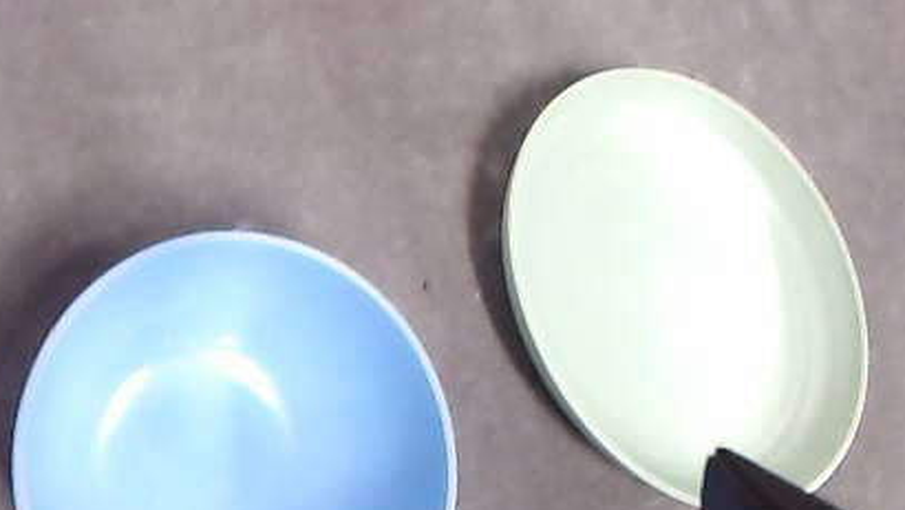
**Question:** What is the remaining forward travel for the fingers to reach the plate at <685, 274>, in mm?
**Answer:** 322 mm

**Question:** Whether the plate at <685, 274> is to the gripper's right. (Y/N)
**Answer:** Y

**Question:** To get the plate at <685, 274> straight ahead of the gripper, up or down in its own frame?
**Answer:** Down

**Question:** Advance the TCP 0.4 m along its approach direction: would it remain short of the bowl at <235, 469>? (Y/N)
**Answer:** N

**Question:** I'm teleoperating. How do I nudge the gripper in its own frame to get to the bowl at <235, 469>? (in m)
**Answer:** Left 0.036 m / down 0.122 m / forward 0.189 m

